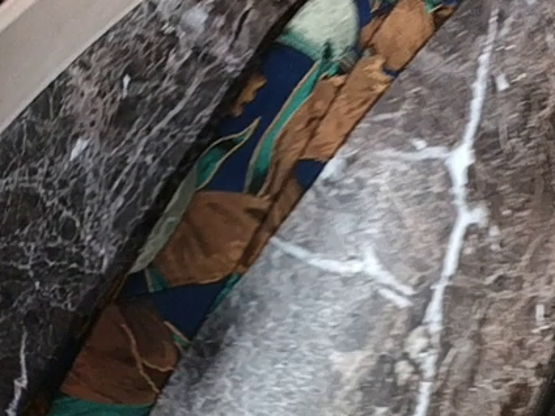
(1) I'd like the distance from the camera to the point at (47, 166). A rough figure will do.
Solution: 15 cm
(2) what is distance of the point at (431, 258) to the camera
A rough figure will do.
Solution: 19 cm
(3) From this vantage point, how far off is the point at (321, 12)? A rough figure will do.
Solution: 18 cm
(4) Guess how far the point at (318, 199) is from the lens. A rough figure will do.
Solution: 18 cm
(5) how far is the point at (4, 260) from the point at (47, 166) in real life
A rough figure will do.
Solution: 4 cm
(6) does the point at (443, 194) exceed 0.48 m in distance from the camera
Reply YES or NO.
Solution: NO
